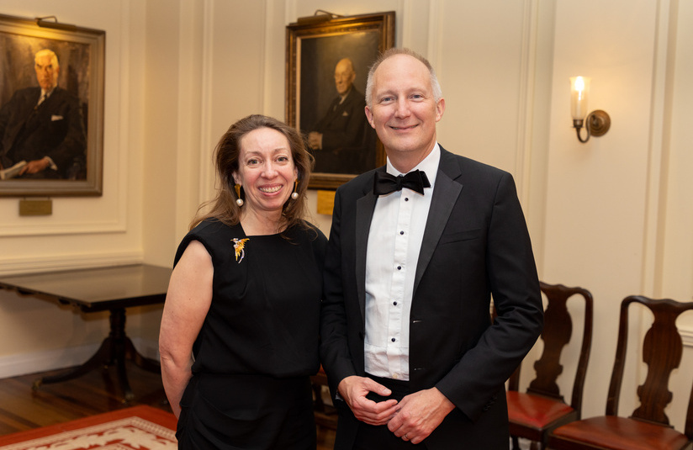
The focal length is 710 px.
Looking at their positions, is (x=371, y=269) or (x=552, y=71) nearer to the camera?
(x=371, y=269)

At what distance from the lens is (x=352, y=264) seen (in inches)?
84.7

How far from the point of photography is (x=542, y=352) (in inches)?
159

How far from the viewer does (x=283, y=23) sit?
5457 millimetres

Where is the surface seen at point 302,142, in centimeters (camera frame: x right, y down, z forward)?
(-15, -28, 241)

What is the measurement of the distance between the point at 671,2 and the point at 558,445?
2.29 meters

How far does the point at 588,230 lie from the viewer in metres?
3.89

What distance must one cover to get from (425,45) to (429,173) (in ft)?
8.76

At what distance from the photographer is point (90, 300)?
187 inches

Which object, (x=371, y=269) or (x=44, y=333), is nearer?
(x=371, y=269)

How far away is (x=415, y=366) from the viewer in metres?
2.00

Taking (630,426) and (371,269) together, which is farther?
(630,426)

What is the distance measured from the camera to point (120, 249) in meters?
6.44

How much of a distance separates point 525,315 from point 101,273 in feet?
15.4

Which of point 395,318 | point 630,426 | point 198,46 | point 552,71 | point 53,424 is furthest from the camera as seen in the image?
point 198,46

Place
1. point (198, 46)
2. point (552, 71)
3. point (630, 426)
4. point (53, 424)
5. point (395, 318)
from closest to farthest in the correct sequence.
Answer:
point (395, 318) < point (630, 426) < point (552, 71) < point (53, 424) < point (198, 46)

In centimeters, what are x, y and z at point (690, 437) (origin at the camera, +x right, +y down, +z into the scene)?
(163, 101, 336)

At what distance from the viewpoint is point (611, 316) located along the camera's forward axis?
385 cm

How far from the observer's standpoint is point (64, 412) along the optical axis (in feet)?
16.5

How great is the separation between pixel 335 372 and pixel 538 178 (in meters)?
2.47

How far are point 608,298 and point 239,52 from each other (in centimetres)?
349

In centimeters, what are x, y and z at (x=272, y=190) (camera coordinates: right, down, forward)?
(-24, -11, 228)

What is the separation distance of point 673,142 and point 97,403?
14.0 ft
